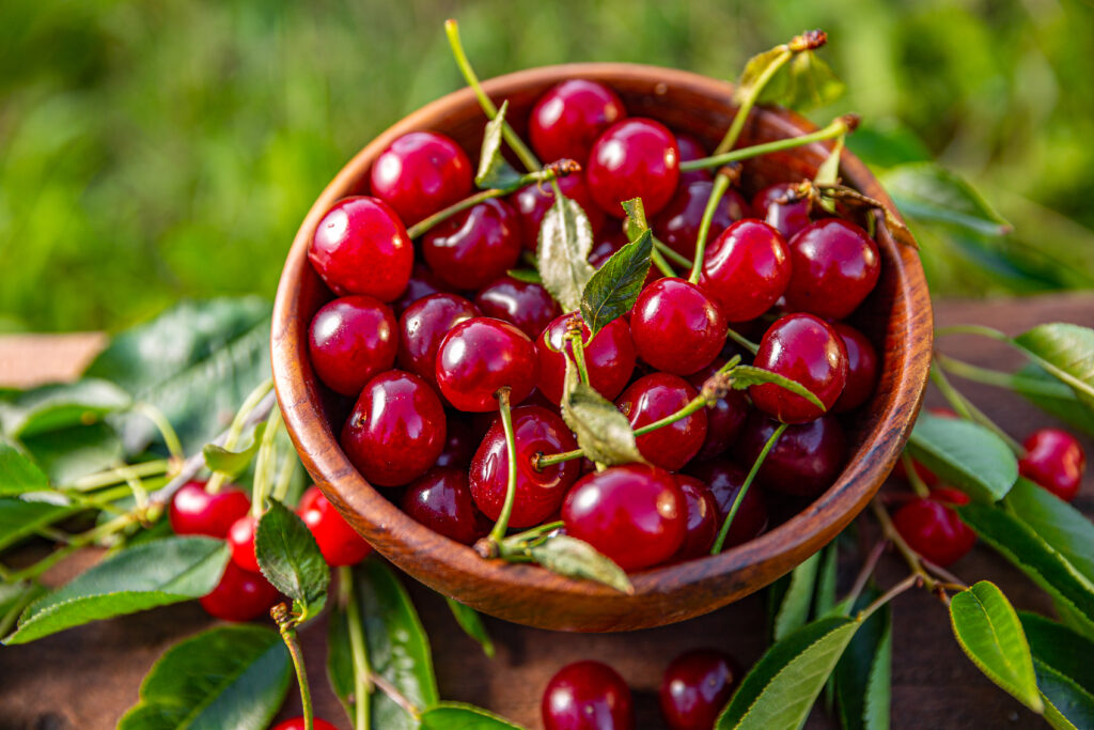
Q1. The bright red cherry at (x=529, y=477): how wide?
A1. approx. 0.024 metres

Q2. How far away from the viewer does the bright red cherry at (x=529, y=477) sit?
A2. approx. 0.237 metres

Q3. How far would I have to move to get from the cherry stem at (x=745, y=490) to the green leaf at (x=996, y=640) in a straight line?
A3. approx. 0.060 metres

